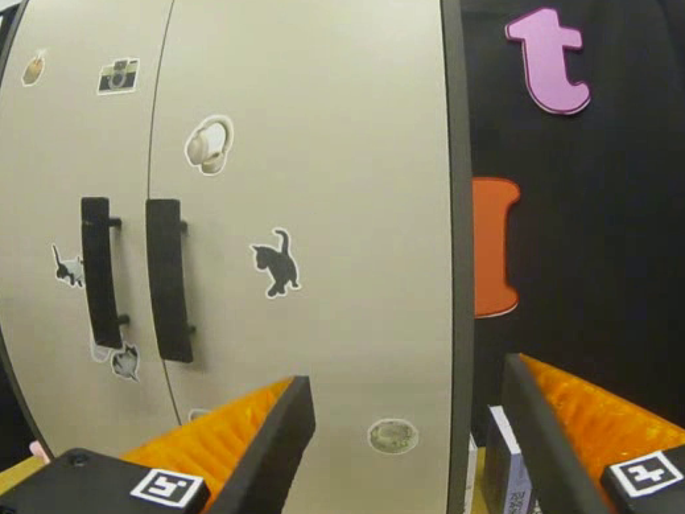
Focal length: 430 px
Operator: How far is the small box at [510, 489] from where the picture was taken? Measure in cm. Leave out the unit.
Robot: 49.0
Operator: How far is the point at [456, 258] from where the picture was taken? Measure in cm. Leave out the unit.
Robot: 30.6
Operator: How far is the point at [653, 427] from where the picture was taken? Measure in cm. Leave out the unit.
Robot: 8.1
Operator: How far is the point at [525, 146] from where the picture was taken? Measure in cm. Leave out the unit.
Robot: 75.3
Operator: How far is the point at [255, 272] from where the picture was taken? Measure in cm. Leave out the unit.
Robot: 30.9
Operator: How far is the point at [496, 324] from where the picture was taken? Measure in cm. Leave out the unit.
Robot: 80.3
